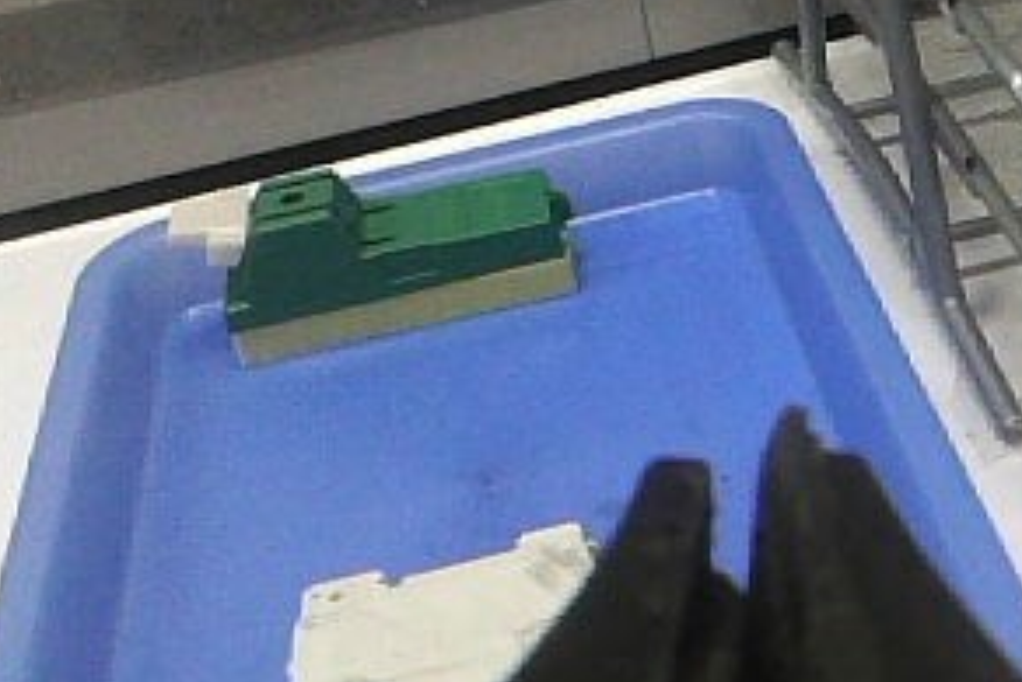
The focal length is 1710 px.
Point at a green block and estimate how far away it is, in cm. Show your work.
Pixel: (334, 267)
Opposite edges: (230, 279), (567, 202)
Size in pixels = sqrt((567 - 230)^2 + (279 - 202)^2) = 346 px
Physical size: about 11.7 cm
Depth = focal length * physical size / size in pixels = 1710 * 11.7 / 346 = 57.8 cm
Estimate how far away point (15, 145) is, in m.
0.693
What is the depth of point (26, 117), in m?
0.688
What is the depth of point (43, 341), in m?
0.632
